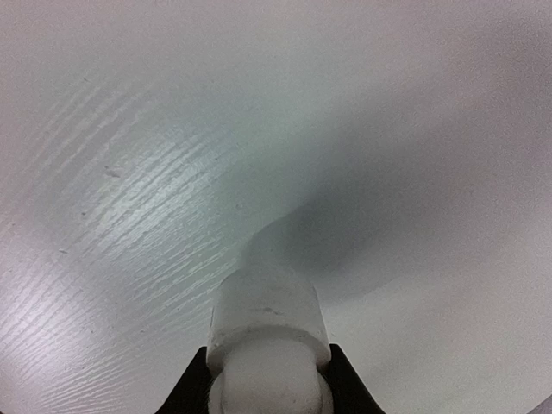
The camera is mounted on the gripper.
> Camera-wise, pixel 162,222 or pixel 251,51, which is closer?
pixel 251,51
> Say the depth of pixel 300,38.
~0.090 meters
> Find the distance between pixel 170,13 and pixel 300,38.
~0.046 meters
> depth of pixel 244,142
~0.102 meters
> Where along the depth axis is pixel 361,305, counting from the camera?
~0.130 meters
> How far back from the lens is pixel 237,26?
~0.088 meters
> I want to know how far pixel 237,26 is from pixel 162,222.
~0.078 meters
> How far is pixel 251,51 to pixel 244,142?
~0.032 meters
